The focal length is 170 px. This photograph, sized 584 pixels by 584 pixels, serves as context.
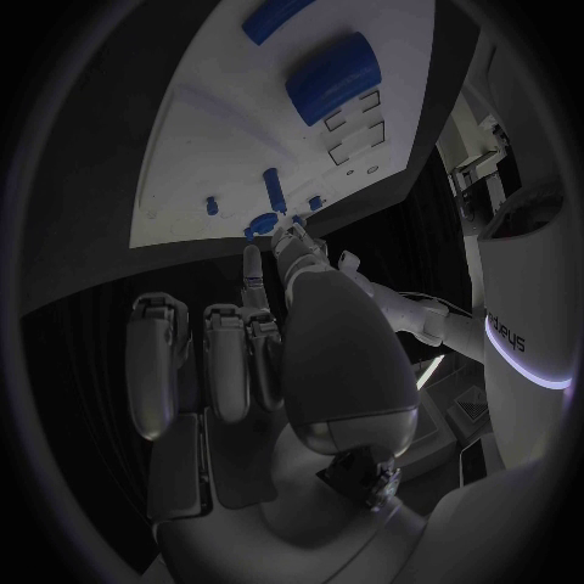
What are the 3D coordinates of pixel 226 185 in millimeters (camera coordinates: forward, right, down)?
(155, -68, -92)

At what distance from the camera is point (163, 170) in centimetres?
9.2

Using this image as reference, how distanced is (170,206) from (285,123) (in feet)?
0.433

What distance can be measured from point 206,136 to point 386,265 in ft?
3.852

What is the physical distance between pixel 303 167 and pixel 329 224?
1.487ft

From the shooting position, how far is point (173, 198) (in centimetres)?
12.8

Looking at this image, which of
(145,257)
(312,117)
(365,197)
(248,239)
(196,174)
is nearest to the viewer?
(312,117)

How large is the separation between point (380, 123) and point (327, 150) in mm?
62

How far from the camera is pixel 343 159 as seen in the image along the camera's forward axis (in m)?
0.169

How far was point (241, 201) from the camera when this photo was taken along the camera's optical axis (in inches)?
7.91

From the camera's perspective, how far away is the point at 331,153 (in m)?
0.152

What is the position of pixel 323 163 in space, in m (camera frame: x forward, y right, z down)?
(0.203, 0.049, -0.147)

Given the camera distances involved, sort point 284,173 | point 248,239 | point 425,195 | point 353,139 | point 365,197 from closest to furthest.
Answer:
point 353,139, point 284,173, point 248,239, point 365,197, point 425,195

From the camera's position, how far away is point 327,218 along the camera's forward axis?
0.519 m

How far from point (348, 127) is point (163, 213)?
0.223 metres

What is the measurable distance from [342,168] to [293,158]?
9.6cm

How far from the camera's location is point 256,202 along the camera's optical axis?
0.221 metres

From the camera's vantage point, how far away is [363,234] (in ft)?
3.247

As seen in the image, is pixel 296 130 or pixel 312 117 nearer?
pixel 312 117

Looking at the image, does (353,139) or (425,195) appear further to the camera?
(425,195)

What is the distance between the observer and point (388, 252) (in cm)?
99.6

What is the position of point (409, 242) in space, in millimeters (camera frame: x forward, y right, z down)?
(983, 885, -285)

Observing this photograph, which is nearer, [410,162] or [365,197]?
[410,162]
